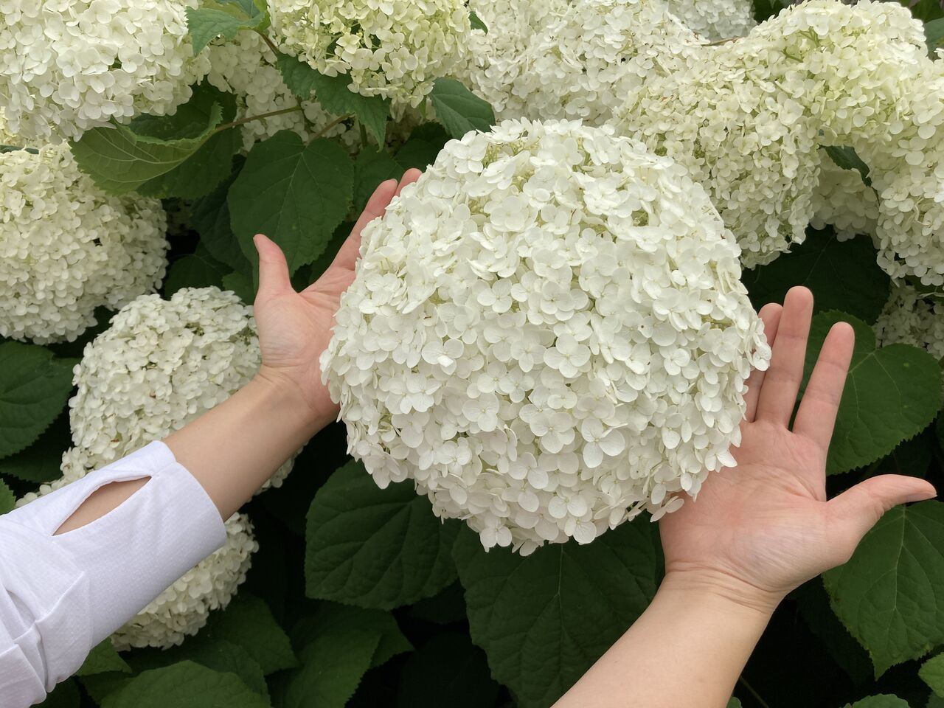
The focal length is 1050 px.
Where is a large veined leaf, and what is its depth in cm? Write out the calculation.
Location: (375, 543)
Edges: (309, 516), (454, 575)
Size in the image = sqrt((454 - 309)^2 + (575 - 516)^2) = 157 px
Real size: about 10.3 cm
Distance = focal length * real size / size in the image = 1050 * 10.3 / 157 = 68.9 cm
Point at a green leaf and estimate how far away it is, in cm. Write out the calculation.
Location: (148, 144)
Edges: (82, 170), (229, 98)
Size in the image = sqrt((229 - 82)^2 + (170 - 98)^2) = 164 px
Real size: about 10.7 cm
Distance = focal length * real size / size in the image = 1050 * 10.7 / 164 = 68.5 cm
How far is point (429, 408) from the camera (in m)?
0.495
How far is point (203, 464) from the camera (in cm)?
61.3
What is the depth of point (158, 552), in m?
0.590
